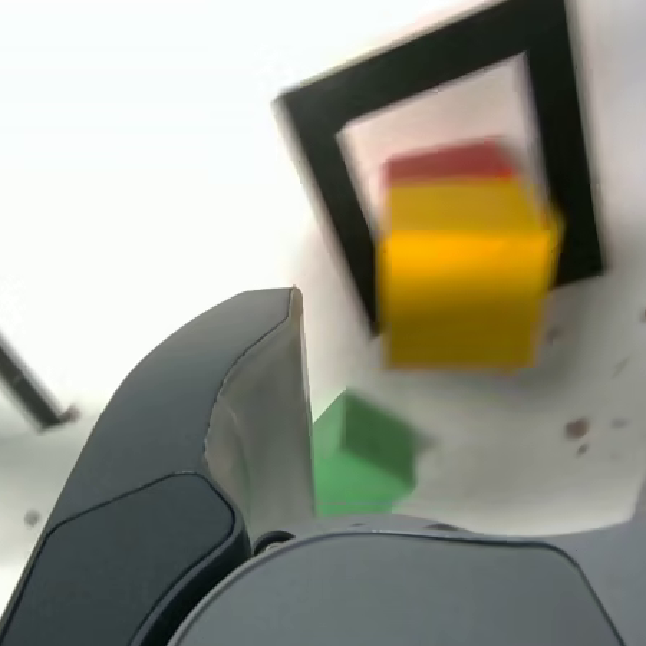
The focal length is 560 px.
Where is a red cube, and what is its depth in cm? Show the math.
Position in the image: (451, 164)
Endpoints: (384, 166), (511, 157)
Size in pixels = √((511 - 384)² + (166 - 157)²) = 127 px
True size ≈ 4.3 cm
Depth = focal length × true size / size in pixels = 560 × 4.3 / 127 = 19.0 cm
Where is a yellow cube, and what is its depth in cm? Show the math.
Position in the image: (468, 282)
Endpoints: (378, 272), (553, 272)
Size in pixels = 553 - 378 = 175 px
True size ≈ 4.2 cm
Depth = focal length × true size / size in pixels = 560 × 4.2 / 175 = 13.4 cm
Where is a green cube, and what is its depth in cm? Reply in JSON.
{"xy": [361, 451], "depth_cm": 23.7}
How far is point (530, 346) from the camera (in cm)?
14.7
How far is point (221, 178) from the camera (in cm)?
21.5
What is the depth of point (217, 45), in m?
0.189
